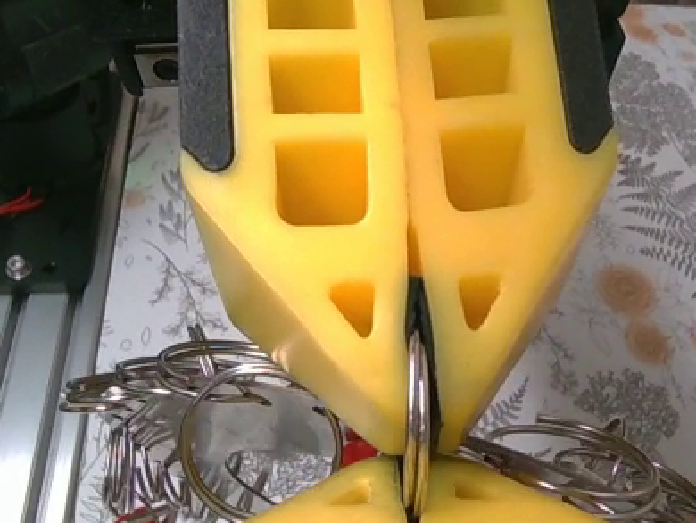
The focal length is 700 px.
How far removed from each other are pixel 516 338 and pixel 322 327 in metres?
0.021

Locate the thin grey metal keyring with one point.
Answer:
[414, 416]

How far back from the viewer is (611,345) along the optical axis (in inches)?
16.28

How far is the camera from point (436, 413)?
75 mm

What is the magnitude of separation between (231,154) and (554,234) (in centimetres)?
3.7

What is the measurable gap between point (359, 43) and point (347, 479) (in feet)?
0.169

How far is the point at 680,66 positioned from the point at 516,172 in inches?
24.54

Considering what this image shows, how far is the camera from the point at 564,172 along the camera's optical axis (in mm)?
79

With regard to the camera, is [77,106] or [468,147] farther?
[77,106]

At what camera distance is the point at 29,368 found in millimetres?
384

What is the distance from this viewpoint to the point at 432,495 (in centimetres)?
7.9

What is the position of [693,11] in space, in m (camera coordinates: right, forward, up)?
(0.356, 0.679, 0.258)

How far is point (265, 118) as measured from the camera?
79 mm

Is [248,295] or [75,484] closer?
[248,295]

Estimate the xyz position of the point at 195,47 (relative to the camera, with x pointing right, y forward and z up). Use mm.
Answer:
(-18, 82, 25)

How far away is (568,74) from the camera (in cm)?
8.1

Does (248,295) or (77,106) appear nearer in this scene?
(248,295)

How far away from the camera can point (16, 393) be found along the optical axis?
37.4cm
